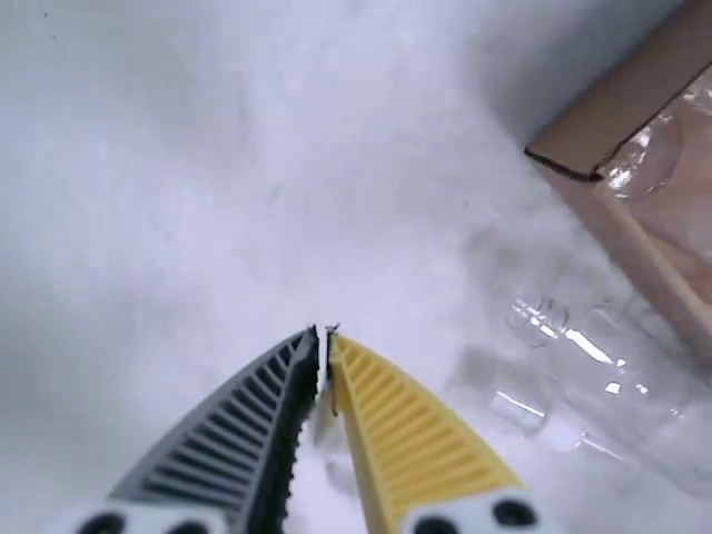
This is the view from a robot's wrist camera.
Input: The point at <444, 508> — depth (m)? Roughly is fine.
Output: Approximately 0.08 meters.
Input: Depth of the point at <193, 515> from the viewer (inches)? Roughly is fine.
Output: Approximately 3 inches.
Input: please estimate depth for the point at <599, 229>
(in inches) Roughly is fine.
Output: Approximately 7 inches.
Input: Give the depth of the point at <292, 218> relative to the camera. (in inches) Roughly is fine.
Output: Approximately 7 inches.
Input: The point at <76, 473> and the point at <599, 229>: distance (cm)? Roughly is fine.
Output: Approximately 25 centimeters.
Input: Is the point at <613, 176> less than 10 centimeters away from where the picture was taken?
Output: Nope.
